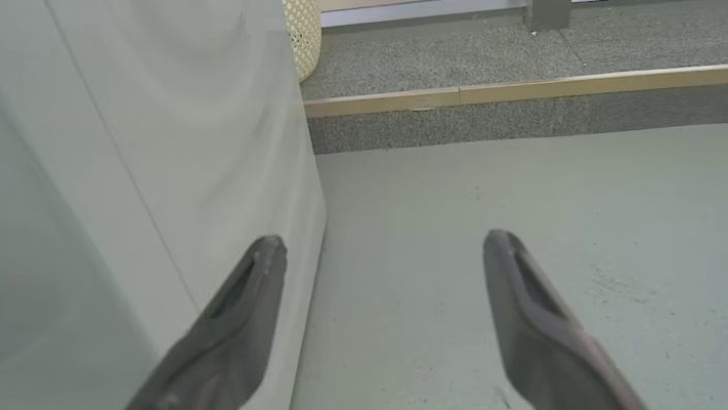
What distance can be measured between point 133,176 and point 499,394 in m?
0.460

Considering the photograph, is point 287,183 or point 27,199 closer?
point 27,199

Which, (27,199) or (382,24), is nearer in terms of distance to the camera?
(27,199)

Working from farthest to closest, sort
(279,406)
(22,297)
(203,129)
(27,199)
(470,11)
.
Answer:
1. (470,11)
2. (279,406)
3. (203,129)
4. (22,297)
5. (27,199)

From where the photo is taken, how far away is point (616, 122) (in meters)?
0.921

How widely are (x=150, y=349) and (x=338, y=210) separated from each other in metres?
0.559

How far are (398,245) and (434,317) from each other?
0.144 meters

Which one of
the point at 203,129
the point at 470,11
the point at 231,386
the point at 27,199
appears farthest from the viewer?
the point at 470,11

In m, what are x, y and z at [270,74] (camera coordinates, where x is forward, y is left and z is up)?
(0.560, 0.104, 0.146)

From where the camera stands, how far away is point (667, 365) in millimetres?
572

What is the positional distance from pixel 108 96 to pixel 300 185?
410mm

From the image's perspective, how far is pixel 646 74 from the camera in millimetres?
861

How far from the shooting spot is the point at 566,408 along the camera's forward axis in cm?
7.5

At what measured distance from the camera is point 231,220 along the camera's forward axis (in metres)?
0.440

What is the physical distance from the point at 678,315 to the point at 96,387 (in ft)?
2.086

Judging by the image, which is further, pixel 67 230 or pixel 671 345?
pixel 671 345

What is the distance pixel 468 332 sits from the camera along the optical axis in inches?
25.34

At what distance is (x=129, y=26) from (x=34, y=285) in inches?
6.02

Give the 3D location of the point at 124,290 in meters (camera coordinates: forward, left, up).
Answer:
(0.284, 0.132, -0.047)

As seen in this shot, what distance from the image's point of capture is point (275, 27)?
1.903 ft

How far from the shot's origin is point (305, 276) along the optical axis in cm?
68.1

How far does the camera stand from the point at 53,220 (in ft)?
0.798

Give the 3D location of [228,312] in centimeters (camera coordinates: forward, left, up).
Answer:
(8.9, 2.3, -1.8)
